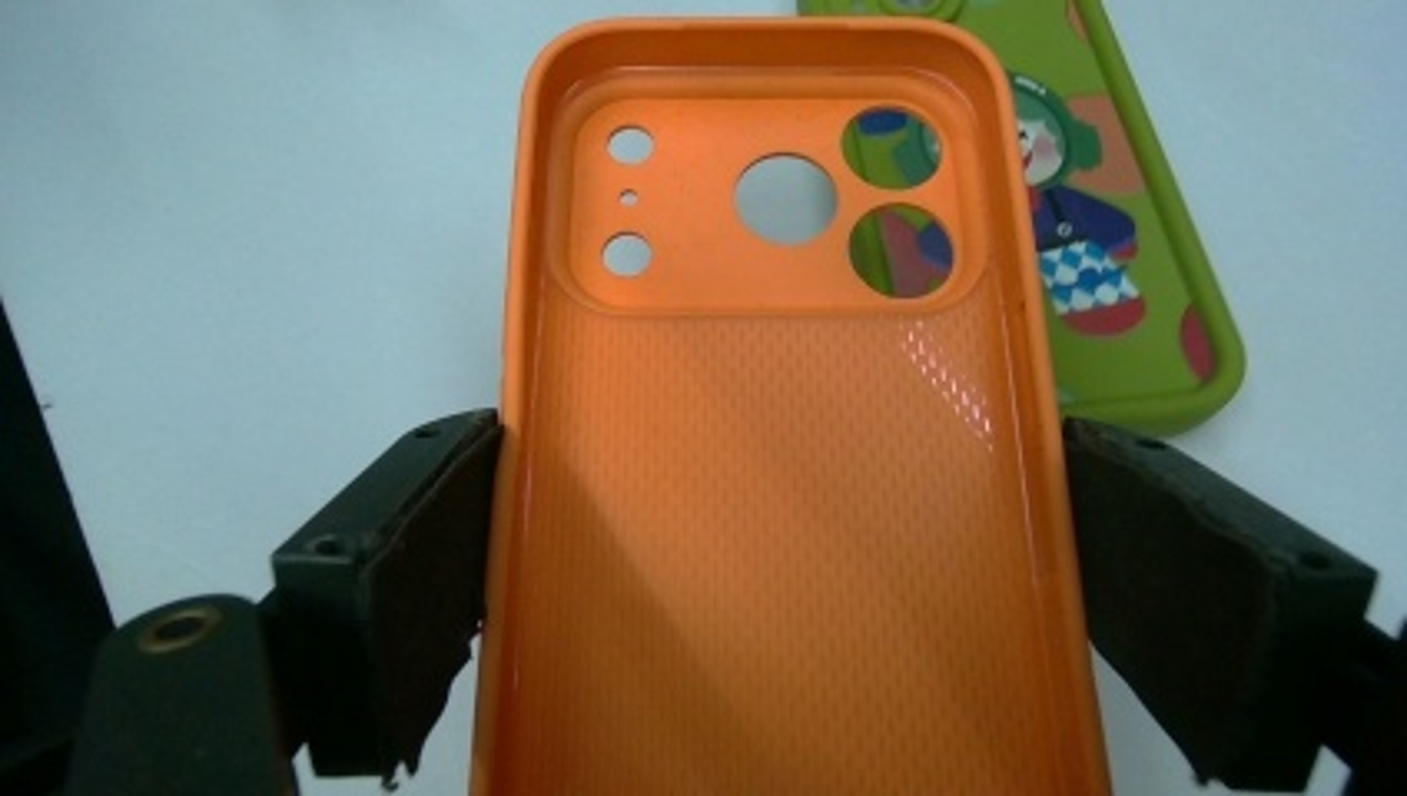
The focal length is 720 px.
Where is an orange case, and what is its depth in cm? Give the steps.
Location: (788, 618)
Endpoints: (501, 405), (1052, 408)
Size in pixels = √((1052 − 501)² + (408 − 405)²) = 551 px
True size ≈ 6.6 cm
Distance from the camera = focal length × true size / size in pixels = 720 × 6.6 / 551 = 8.6 cm
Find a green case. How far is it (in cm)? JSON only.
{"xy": [1146, 339], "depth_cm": 15.1}
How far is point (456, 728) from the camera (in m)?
0.139
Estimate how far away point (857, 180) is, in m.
0.102
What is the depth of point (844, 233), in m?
0.101
